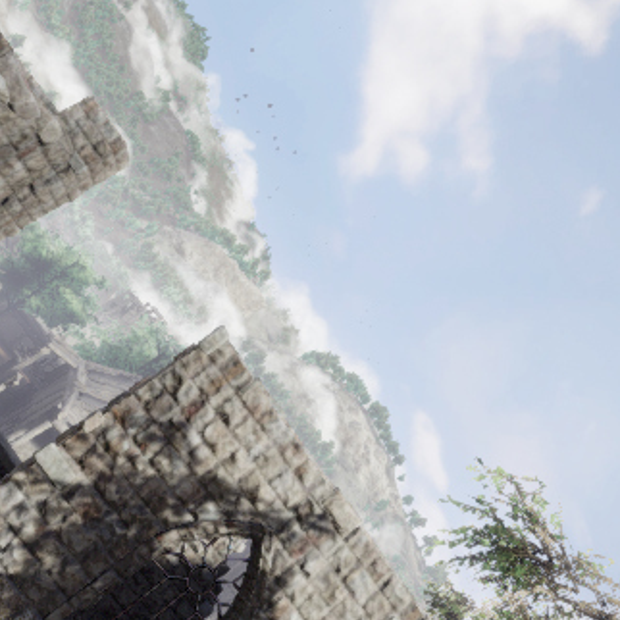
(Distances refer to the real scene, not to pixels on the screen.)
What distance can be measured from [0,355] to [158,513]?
167ft

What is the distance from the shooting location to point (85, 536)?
339 inches

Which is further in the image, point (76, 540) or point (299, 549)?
point (299, 549)

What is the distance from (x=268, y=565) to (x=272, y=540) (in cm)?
39

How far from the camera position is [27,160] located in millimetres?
12913

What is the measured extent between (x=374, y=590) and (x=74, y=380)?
33.8 meters

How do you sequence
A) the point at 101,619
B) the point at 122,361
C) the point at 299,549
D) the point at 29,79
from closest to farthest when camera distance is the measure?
the point at 299,549 < the point at 101,619 < the point at 29,79 < the point at 122,361

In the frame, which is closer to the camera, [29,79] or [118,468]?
[118,468]

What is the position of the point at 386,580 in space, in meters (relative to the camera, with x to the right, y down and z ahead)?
(1.23, 4.44, 9.59)

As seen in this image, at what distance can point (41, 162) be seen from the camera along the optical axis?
43.7ft

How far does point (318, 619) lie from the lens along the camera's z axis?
925 centimetres

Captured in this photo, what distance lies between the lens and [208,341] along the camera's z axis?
370 inches

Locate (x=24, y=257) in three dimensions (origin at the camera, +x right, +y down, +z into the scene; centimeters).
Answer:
(-2422, -418, 5271)

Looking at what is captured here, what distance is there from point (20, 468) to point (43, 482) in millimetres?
382

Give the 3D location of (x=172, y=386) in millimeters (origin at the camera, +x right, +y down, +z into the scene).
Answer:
(-2100, 1188, 9231)

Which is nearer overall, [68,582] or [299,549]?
[68,582]

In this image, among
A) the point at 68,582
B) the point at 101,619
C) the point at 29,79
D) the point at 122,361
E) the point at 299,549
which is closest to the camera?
the point at 68,582

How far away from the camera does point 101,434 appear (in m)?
8.89

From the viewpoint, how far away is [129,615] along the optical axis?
44.7 feet

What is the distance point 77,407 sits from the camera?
34217 millimetres

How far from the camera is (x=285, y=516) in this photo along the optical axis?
9.36 m

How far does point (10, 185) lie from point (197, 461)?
788 cm

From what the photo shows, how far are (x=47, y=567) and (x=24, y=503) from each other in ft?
3.22
